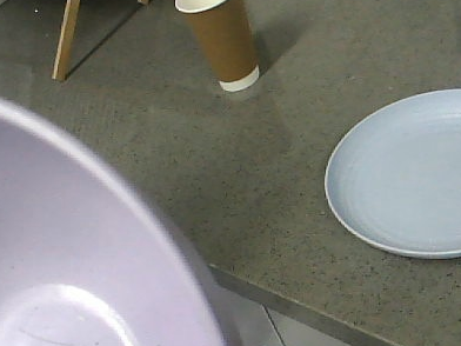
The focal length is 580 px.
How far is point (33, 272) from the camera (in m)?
0.15
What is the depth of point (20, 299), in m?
0.16
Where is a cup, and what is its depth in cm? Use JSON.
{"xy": [214, 8], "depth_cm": 69.5}
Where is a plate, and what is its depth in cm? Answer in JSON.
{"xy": [446, 173], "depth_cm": 57.3}
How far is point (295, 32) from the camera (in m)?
0.84
